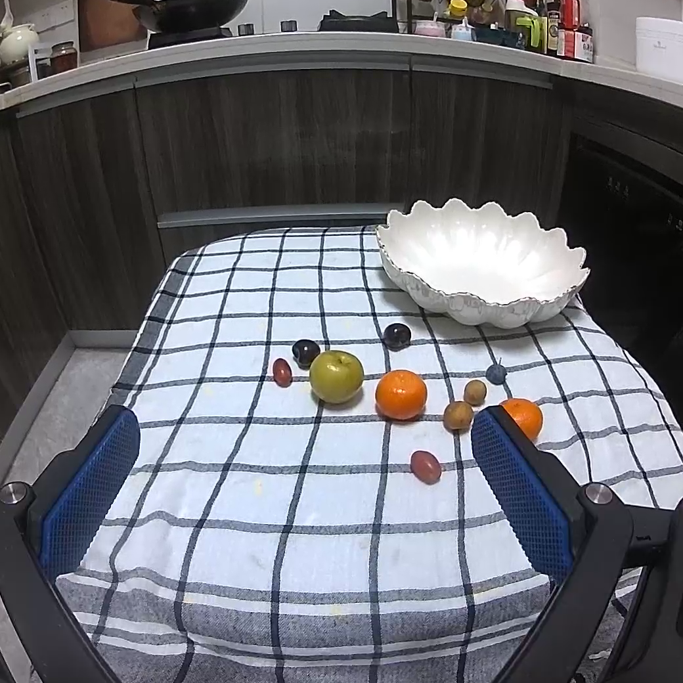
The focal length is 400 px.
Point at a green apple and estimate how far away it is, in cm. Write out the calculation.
Position in the image: (337, 375)
Opposite edges: (309, 377), (363, 377)
Size in the image = 363 - 309 = 54 px
Actual size ≈ 4.7 cm
Distance = focal length × actual size / size in the image = 400 × 4.7 / 54 = 34.8 cm
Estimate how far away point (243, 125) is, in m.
0.805
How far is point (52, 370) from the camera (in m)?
1.001
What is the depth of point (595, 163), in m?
0.673
